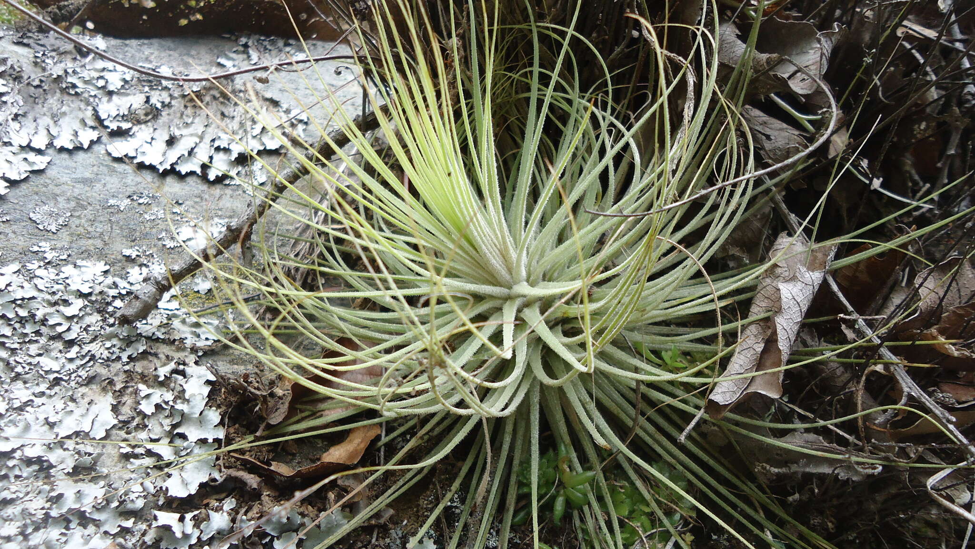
From the image, the width of the thin twig at (233,228) is estimated at 6 mm.
Based on the photo, the length of the plant debris at (776,327) is estimated at 57 mm.
Out of the green seedling at (553,486) and the thin twig at (233,228), the one further from the camera is the thin twig.
The z-distance from the camera to the plant debris at (776,327) is 196 mm.
